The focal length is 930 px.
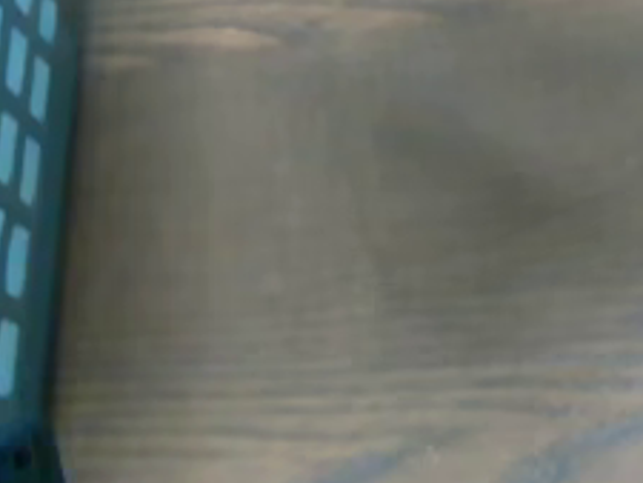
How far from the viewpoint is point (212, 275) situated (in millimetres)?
412

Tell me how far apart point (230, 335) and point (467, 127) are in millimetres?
134

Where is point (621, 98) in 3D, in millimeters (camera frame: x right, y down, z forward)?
(130, -62, 387)

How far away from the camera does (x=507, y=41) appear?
40.8cm

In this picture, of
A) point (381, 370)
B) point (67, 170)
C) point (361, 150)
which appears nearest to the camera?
point (381, 370)

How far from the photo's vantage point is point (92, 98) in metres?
0.455

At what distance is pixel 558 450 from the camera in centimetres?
35.5

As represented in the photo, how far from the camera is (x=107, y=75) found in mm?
456

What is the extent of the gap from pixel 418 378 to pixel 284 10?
0.612 feet

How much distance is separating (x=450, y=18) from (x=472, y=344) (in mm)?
151

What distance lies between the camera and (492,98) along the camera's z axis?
402 millimetres

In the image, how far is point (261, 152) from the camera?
423 millimetres

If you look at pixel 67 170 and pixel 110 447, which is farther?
pixel 67 170

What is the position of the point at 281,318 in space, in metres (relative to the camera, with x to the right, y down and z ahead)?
(-0.015, 0.031, 0.398)

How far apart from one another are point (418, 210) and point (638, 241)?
9.3 centimetres

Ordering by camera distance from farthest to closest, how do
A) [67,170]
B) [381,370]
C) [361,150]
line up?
[67,170] > [361,150] > [381,370]

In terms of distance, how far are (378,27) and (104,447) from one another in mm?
216

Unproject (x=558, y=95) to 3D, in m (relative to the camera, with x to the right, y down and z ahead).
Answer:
(0.104, -0.064, 0.394)

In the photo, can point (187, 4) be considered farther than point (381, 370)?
Yes

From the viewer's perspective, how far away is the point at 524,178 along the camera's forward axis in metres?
0.388

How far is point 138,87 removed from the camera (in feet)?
1.476

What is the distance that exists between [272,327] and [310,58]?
125 mm
